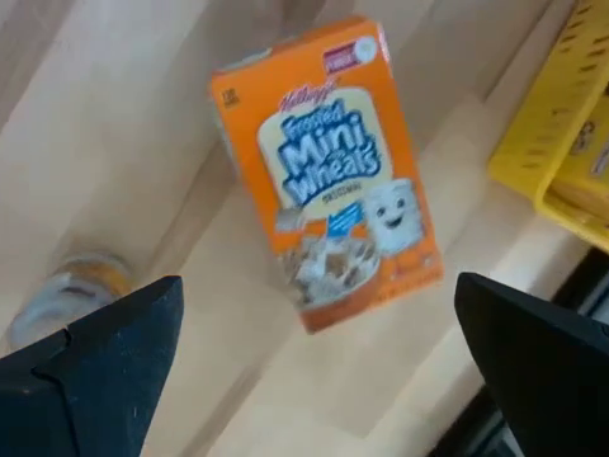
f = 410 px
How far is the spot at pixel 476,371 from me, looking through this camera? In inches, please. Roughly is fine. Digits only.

11

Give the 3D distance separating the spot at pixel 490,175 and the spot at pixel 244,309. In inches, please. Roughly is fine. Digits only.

6

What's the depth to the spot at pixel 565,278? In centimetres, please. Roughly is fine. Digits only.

28

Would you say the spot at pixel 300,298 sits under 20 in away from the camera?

Yes

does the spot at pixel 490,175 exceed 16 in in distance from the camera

No

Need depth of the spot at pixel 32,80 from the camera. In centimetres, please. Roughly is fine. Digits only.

17

